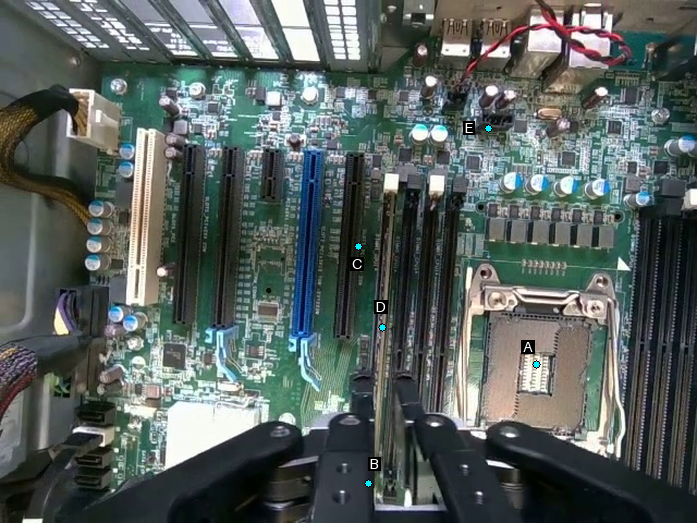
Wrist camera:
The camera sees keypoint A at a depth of 21 cm.
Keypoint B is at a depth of 8 cm.
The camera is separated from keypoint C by 21 cm.
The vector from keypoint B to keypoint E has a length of 18 cm.
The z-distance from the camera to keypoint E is 20 cm.
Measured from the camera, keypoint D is 21 cm away.
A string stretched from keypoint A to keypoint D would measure 8 cm.
